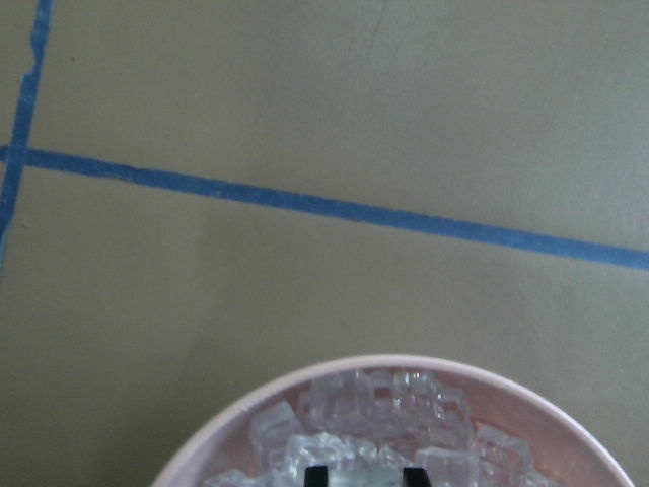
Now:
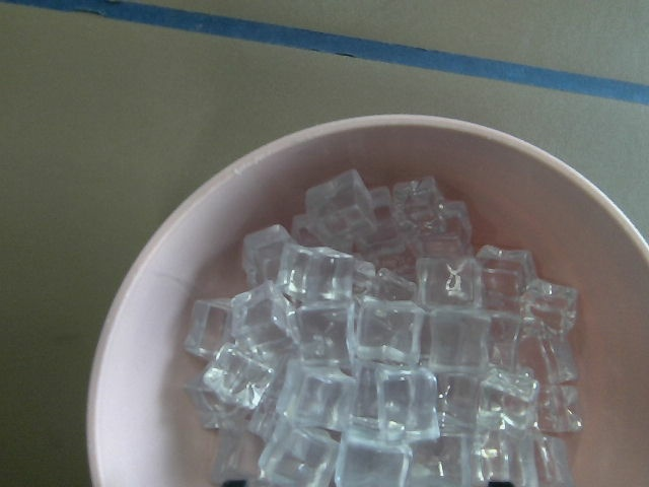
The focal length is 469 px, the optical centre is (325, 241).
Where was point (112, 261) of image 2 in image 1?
[126, 412]
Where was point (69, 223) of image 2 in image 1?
[88, 375]
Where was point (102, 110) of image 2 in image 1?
[125, 269]
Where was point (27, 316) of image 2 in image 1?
[45, 462]
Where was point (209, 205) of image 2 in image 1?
[218, 431]
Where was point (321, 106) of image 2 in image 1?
[330, 268]
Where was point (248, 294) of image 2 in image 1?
[253, 479]
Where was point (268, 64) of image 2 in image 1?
[280, 228]
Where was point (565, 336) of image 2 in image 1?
out of view
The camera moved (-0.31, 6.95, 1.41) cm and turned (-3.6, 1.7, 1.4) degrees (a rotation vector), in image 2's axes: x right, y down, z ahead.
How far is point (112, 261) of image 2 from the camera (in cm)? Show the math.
Match in image 1: (126, 412)
Lens distortion: small
With the camera's turn undone = (126, 412) rotated by (3.6, -1.7, -1.4) degrees = (118, 386)
Parallax in y = 386 - 261 = 125 px
Pixels from centre = 386 - 241 = 145 px
Depth = (focal length * move down - pixels from centre * move ahead) / parallax = (469 * 6.95 - 145 * 1.41) / 125 = (3259.55 - 204.45) / 125 = 3055.1 / 125 = 24.4 cm
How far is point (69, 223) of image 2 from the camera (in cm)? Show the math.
Match in image 1: (88, 375)
Lens distortion: small
With the camera's turn undone = (88, 375) rotated by (3.6, -1.7, -1.4) degrees = (77, 351)
Parallax in y = 351 - 223 = 128 px
Pixels from centre = 351 - 241 = 110 px
Depth = (focal length * move down - pixels from centre * move ahead) / parallax = (469 * 6.95 - 110 * 1.41) / 128 = (3259.55 - 155.1) / 128 = 3104.45 / 128 = 24.3 cm
